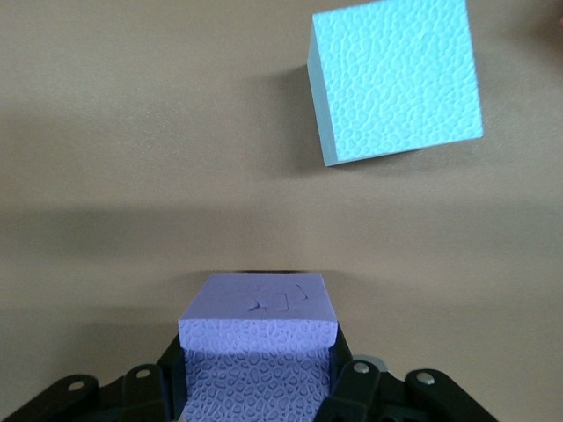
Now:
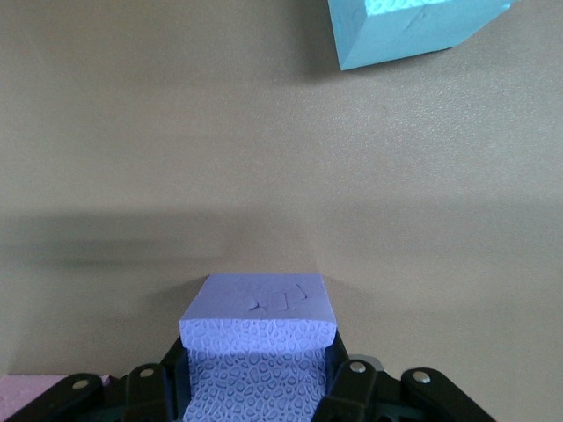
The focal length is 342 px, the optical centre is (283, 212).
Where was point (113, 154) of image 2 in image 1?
[126, 233]
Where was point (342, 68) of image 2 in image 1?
[327, 163]
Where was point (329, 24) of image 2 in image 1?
[315, 126]
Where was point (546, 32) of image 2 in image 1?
[504, 136]
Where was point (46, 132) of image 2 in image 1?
[68, 213]
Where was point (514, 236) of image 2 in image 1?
[477, 310]
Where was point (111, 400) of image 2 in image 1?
on the gripper
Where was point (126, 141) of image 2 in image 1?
[137, 222]
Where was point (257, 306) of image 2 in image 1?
moved
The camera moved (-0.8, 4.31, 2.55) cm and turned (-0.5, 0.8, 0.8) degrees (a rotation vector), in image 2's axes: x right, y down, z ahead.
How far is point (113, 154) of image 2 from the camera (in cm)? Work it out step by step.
Match in image 1: (126, 233)
Lens distortion: small
Without the rotation = (126, 233) rotated by (0.5, -0.8, -0.8) degrees = (121, 232)
Shift in y = 232 - 154 = 78 px
Pixels from centre = 232 - 212 = 20 px
Depth = (focal length * move down - pixels from centre * move ahead) / shift = (342 * 4.31 - 20 * 2.55) / 78 = (1474.02 - 51) / 78 = 1423.02 / 78 = 18.2 cm
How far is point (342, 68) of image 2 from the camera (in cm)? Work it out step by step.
Match in image 1: (327, 163)
Lens distortion: small
Without the rotation = (327, 163) rotated by (0.5, -0.8, -0.8) degrees = (321, 159)
Shift in y = 159 - 68 = 91 px
Pixels from centre = 159 - 212 = -53 px
Depth = (focal length * move down - pixels from centre * move ahead) / shift = (342 * 4.31 - (-53) * 2.55) / 91 = (1474.02 - (-135.15)) / 91 = 1609.17 / 91 = 17.7 cm
